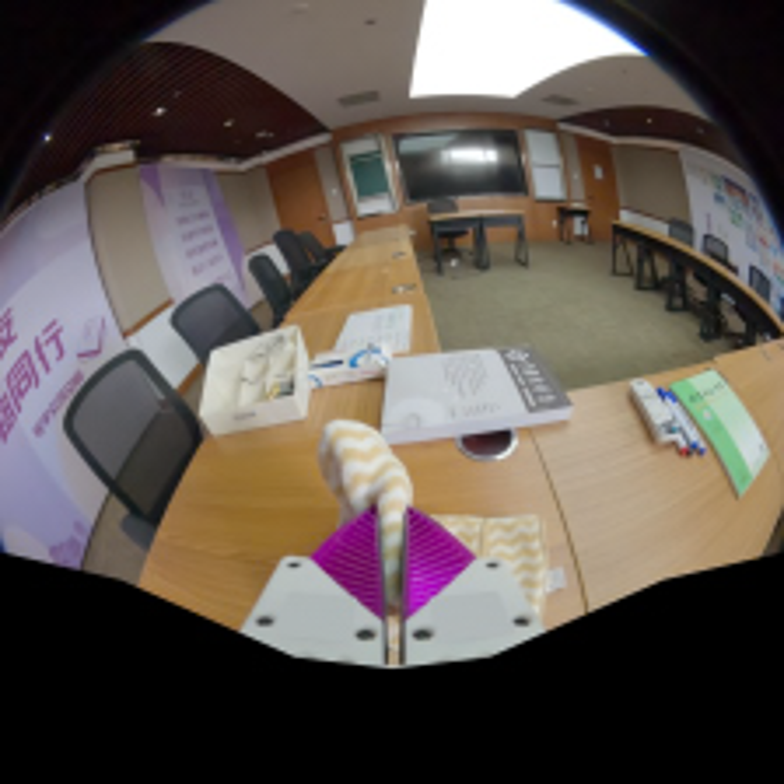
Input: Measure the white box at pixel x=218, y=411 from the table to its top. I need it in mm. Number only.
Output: 106
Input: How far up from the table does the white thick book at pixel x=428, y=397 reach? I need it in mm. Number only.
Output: 28
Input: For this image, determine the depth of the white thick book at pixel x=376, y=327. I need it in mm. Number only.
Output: 787
